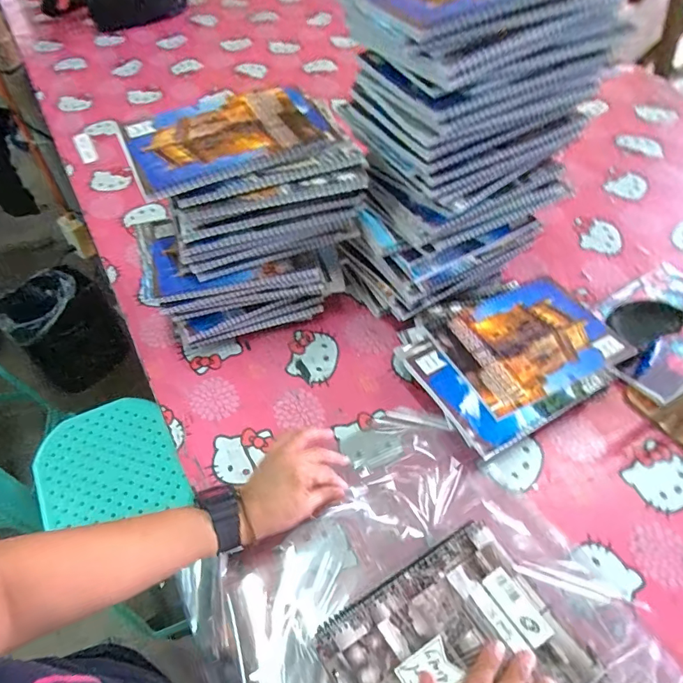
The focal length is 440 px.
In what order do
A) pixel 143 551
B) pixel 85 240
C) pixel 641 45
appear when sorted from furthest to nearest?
pixel 641 45 → pixel 85 240 → pixel 143 551

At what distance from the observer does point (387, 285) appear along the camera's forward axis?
24.09 inches

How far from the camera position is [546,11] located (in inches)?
17.24

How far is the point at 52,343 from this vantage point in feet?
4.47

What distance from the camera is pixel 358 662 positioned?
343 millimetres

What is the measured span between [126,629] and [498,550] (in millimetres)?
420

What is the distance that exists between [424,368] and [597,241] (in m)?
0.42

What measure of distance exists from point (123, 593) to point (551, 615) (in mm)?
373

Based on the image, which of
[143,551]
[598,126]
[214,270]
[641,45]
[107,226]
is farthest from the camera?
[641,45]

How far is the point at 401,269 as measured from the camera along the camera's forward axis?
582 millimetres

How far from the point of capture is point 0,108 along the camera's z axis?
189.4 cm

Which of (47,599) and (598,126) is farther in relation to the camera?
(598,126)

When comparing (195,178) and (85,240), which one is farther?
(85,240)

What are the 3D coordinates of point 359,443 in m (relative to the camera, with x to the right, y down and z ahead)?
(0.020, 0.129, 0.536)

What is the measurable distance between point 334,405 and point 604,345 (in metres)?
0.33

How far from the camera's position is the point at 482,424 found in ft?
1.66

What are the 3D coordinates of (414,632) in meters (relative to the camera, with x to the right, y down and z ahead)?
(0.064, 0.255, 0.362)

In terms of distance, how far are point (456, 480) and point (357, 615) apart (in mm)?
199

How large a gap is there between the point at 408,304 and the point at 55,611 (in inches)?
19.62

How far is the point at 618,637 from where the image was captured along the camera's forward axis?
426 mm

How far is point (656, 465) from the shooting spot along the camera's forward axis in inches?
21.53

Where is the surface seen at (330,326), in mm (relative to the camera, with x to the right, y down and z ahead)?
(-20, -16, 657)

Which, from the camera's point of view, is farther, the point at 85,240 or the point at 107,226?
the point at 85,240
